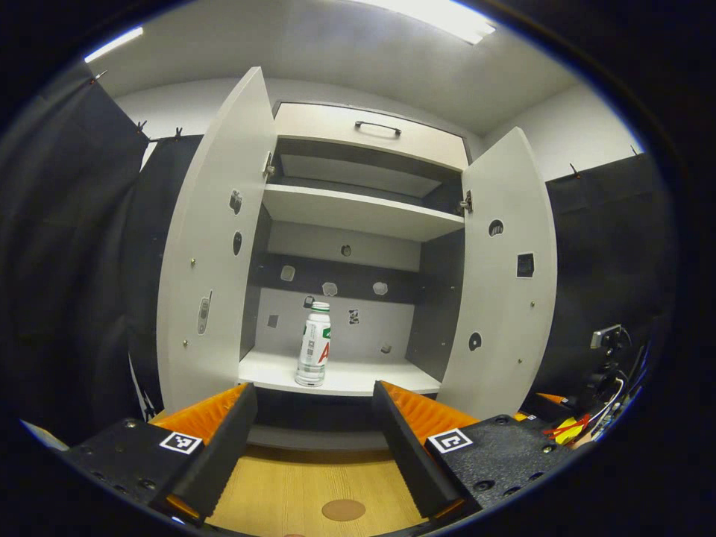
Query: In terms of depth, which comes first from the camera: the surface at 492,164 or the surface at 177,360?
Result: the surface at 177,360
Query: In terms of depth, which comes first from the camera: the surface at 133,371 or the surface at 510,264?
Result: the surface at 510,264
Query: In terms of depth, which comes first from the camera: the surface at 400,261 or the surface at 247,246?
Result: the surface at 247,246
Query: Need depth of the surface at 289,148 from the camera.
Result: 51.9 cm
